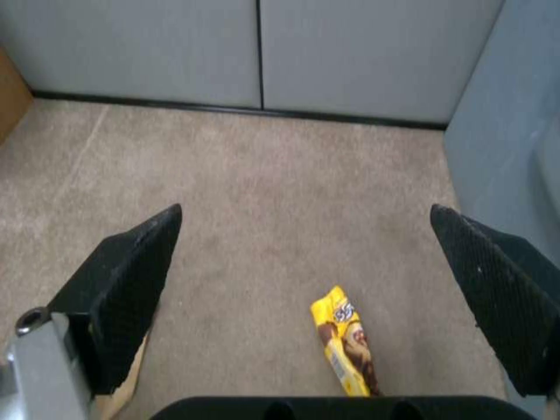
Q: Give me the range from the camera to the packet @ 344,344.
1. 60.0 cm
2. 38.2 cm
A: 2
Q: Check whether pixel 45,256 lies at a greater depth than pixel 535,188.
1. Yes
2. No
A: 1
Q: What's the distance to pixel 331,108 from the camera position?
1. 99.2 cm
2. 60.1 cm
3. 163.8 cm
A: 2
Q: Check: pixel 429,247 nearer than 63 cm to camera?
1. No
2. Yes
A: 2
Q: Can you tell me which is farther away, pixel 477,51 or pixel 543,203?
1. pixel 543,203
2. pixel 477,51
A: 2
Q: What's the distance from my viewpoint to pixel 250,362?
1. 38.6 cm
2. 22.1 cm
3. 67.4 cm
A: 1
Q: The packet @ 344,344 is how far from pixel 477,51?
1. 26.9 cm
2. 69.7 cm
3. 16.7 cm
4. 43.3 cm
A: 4
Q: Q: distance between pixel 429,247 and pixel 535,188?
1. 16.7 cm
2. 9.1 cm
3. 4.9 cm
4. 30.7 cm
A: 1
